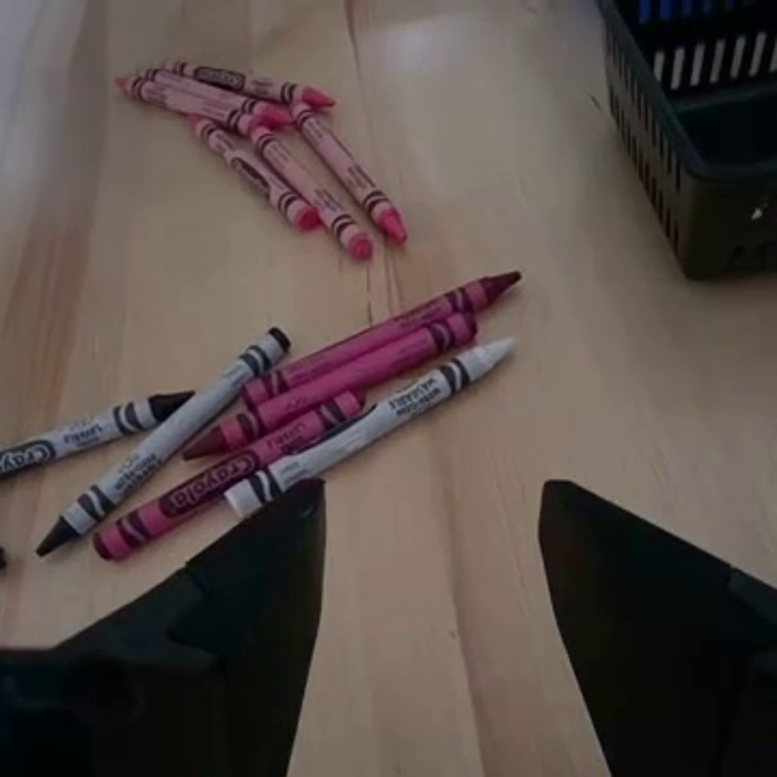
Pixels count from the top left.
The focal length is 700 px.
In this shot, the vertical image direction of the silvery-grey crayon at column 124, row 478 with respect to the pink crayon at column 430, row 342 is down.
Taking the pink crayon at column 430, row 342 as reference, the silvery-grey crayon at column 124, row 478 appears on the left side in the photo.
